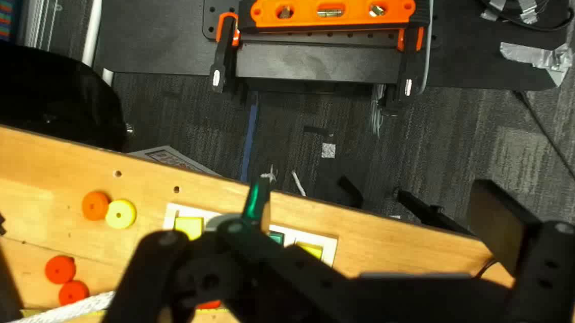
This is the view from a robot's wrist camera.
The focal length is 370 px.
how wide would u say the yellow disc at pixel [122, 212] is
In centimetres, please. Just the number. 3.8
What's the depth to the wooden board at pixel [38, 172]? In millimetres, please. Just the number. 499
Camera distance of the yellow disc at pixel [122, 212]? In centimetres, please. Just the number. 48.3
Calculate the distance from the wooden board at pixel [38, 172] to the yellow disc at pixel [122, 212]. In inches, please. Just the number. 5.2
